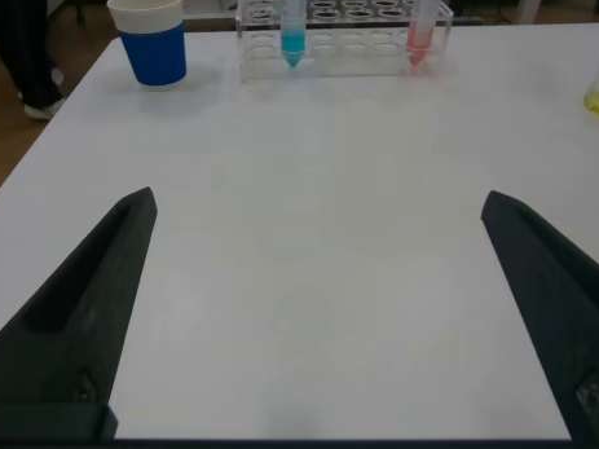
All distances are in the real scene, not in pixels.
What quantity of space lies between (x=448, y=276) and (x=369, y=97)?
0.252 metres

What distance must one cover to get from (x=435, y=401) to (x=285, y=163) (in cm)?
22.9

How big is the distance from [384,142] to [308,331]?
218 mm

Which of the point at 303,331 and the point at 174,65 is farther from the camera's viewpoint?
the point at 174,65

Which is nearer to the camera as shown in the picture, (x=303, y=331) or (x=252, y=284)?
(x=303, y=331)

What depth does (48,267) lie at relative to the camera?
0.290m

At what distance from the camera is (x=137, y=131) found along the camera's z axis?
0.415m

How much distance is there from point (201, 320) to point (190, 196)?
4.78 inches

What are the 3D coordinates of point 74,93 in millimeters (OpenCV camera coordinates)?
(-260, -151, 471)

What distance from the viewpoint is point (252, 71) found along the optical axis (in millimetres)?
500

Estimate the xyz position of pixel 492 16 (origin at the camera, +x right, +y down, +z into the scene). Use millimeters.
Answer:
(1291, -1395, 2802)

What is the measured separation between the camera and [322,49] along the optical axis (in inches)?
19.71

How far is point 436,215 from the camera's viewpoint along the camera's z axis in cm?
32.9

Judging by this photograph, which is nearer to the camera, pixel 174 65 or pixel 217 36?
pixel 174 65

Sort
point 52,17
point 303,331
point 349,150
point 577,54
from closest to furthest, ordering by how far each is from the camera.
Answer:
point 303,331 < point 349,150 < point 577,54 < point 52,17

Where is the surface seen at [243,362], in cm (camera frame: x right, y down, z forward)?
(-3.2, 7.9, 23.9)

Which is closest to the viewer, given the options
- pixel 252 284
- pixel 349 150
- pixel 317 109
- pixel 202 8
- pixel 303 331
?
pixel 303 331

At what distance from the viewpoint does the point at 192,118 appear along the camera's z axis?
0.432 meters

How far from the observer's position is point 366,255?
0.978 ft

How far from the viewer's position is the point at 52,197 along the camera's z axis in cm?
34.3

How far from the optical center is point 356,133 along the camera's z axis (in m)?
0.411

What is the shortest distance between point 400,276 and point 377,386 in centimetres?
8.1

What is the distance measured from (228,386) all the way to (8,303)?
16.1 cm
